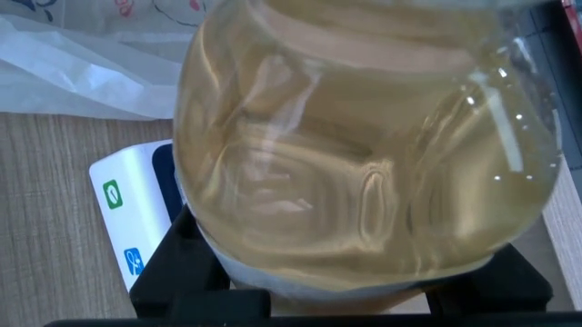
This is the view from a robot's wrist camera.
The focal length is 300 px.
Work out how far the spot at (171,40) is from the scanner at (136,218).
Options: 42.2 cm | 19.7 cm
19.7 cm
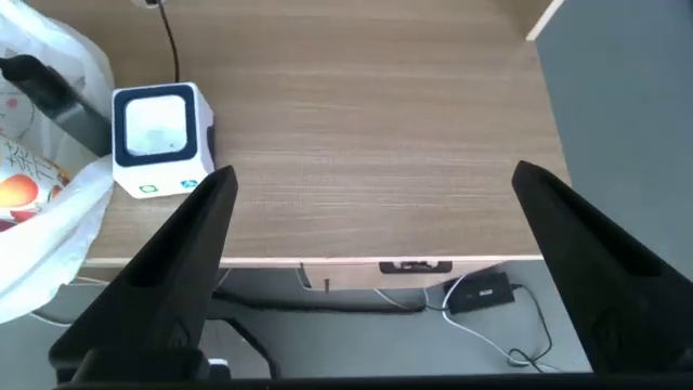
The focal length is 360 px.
Work out how far the spot at (361,85) is from the spot at (674,172).
Options: 298.3 cm | 151.4 cm
151.4 cm
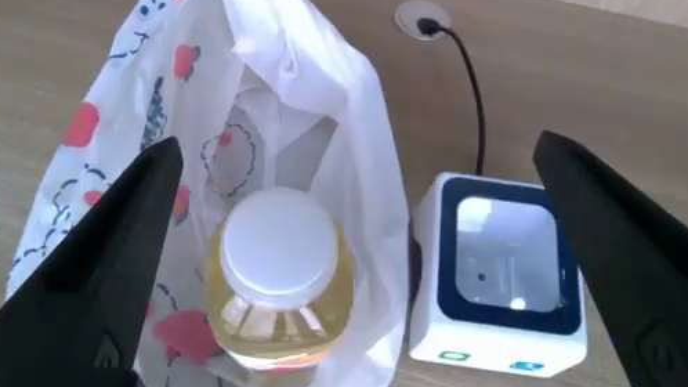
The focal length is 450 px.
Work out how far the white-and-blue box scanner at (495,278) is from the white cap at (278,271).
Options: 27.7 cm | 67.1 cm | 17.8 cm | 43.2 cm
17.8 cm
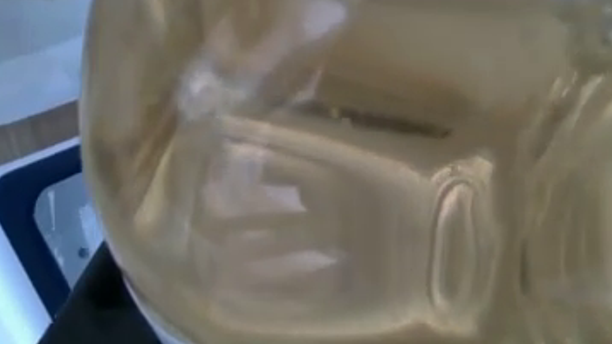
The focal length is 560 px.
Work out how far the scanner at (11,252) is from the spot at (5,315).
Options: 6.4 cm | 2.3 cm | 3.9 cm | 10.6 cm
2.3 cm
